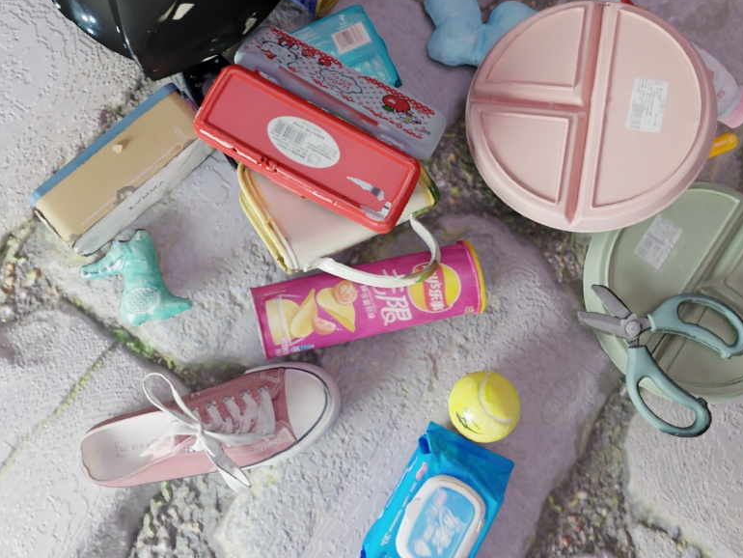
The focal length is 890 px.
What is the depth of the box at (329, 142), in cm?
79.5
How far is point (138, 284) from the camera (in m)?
0.814
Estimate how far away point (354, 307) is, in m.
0.787
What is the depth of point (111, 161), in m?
0.787
